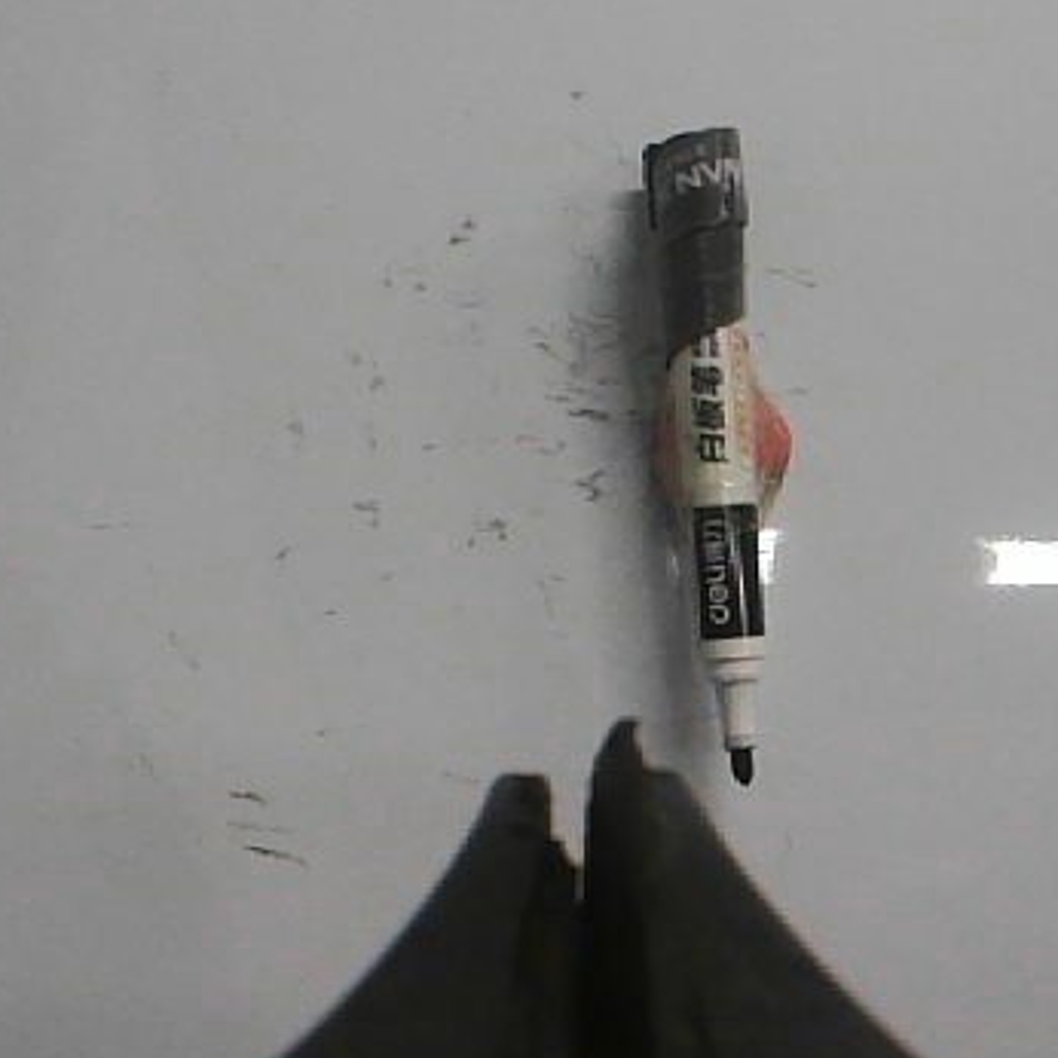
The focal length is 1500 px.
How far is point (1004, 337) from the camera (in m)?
0.341
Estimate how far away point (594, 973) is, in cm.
10.4
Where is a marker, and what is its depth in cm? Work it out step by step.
Pixel: (726, 435)
Opposite edges: (707, 129), (741, 780)
Apparent span = √((741 - 707)² + (780 - 129)²) = 652 px
Actual span ≈ 13.6 cm
Distance = focal length × actual span / apparent span = 1500 × 13.6 / 652 = 31.3 cm
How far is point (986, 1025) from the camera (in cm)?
32.6
